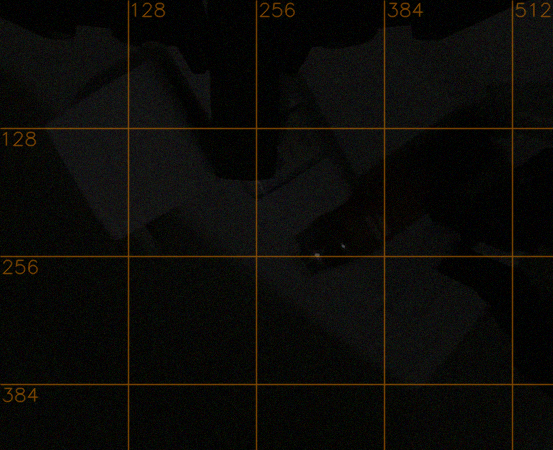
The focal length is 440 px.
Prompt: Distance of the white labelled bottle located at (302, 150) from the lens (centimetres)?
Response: 18.2

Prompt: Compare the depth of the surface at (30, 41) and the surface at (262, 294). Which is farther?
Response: surface at (262, 294)

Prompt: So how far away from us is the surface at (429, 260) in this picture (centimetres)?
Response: 22.8

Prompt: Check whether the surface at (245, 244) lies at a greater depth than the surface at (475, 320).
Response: no

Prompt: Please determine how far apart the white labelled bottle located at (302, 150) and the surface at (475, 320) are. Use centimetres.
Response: 16.1

